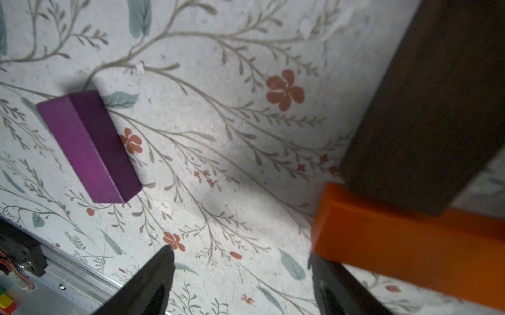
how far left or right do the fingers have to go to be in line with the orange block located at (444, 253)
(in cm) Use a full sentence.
Relative to the jaws, the side-to-side position of the orange block located at (444, 253) is 7 cm to the right.
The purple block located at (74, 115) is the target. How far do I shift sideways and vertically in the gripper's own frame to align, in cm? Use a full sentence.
To line the gripper up with the purple block located at (74, 115) in its own frame, it should move 8 cm to the left and 7 cm up.
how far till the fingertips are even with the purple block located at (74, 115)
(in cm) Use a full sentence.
Measured along the approach axis, the fingertips are short of the purple block located at (74, 115) by 2 cm.
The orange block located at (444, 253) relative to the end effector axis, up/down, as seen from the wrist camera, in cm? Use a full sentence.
The tool-frame vertical offset from the gripper line to the orange block located at (444, 253) comes out to 3 cm up.
